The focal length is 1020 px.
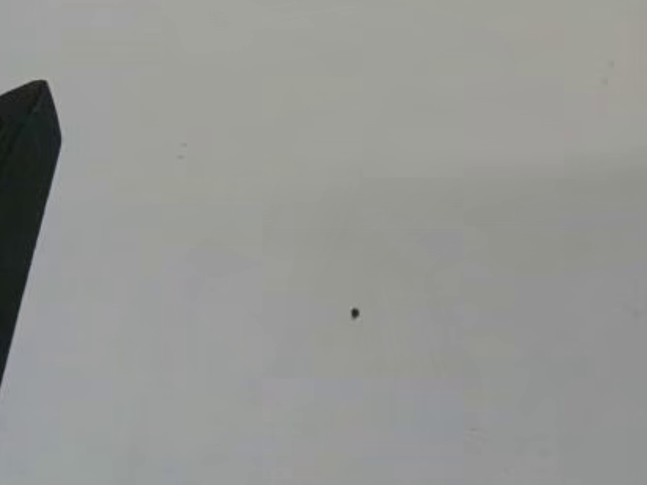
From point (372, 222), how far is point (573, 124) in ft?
0.319

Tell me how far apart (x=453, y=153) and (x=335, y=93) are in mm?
67

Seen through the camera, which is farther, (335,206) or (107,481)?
(335,206)

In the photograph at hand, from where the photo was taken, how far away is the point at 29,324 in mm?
389

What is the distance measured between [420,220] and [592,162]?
0.075 metres

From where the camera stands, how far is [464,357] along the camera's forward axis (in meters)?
0.351

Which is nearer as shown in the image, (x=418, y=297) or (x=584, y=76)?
(x=418, y=297)

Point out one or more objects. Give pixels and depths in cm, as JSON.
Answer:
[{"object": "worktop", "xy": [379, 47], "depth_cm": 47.2}]

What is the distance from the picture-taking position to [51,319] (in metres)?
0.389

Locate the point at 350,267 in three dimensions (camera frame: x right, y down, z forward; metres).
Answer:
(0.011, 0.009, 0.384)

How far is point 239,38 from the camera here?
1.614 feet

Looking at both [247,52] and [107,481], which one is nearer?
[107,481]

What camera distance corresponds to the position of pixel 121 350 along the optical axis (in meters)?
0.375

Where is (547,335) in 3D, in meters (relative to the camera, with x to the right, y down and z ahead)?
(0.078, 0.032, 0.352)

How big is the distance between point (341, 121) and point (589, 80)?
11.1 centimetres

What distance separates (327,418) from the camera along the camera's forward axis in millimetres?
343

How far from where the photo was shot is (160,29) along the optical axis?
19.90 inches

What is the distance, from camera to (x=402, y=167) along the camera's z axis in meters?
0.417
